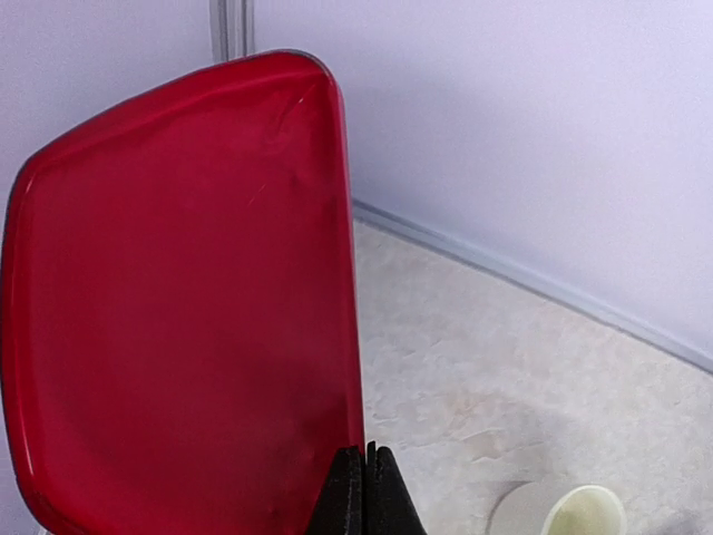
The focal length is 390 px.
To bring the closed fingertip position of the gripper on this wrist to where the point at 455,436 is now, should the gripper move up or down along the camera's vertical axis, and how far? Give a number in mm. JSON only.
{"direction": "down", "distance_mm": 107}

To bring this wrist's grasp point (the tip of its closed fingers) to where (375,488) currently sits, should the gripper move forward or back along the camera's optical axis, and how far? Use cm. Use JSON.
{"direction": "back", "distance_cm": 2.2}

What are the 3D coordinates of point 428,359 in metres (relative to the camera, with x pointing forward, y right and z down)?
(0.377, 0.070, 0.090)

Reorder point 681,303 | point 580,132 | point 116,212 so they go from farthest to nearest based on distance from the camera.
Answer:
point 681,303 → point 580,132 → point 116,212

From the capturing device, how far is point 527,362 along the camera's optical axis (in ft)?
1.28

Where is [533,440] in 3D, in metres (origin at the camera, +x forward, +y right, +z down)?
(0.345, 0.178, 0.174)

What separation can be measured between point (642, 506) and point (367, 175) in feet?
1.67

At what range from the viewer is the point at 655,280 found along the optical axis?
1.261 feet

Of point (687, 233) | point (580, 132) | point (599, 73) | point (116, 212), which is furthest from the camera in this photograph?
point (687, 233)

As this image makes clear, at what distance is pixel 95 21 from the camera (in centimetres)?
21.6

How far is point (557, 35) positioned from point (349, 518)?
32.4cm

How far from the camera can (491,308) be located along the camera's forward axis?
418mm

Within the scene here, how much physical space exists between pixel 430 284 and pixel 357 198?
13.5cm

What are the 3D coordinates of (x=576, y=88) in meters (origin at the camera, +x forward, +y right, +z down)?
(0.266, 0.180, -0.147)

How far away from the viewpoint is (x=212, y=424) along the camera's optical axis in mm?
106

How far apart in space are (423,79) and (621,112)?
0.577 feet

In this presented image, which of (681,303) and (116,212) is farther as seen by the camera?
(681,303)

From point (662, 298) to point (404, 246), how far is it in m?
0.34

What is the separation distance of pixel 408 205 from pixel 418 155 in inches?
2.91

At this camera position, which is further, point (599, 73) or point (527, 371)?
point (527, 371)

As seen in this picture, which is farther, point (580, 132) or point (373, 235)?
point (373, 235)

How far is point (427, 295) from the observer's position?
414 mm

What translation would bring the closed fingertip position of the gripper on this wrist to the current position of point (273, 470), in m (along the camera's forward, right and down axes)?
(0.005, -0.025, 0.007)

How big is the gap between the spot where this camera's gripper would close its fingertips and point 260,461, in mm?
30

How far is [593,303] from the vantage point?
44.6 centimetres

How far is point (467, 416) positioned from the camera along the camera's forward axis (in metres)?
0.35

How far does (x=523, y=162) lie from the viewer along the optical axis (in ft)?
1.13
